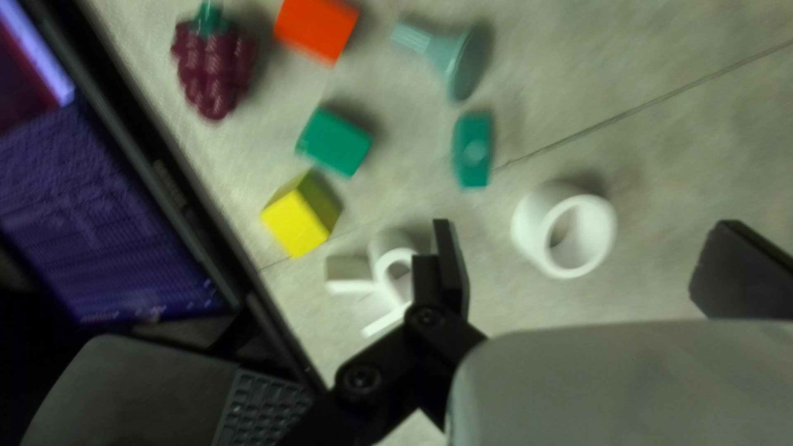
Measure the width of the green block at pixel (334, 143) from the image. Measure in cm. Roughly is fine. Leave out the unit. 4
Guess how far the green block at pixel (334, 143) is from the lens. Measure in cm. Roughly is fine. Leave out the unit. 28
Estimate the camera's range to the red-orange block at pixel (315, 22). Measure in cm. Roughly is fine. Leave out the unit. 25
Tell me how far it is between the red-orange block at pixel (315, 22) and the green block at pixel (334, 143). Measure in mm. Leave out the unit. 70
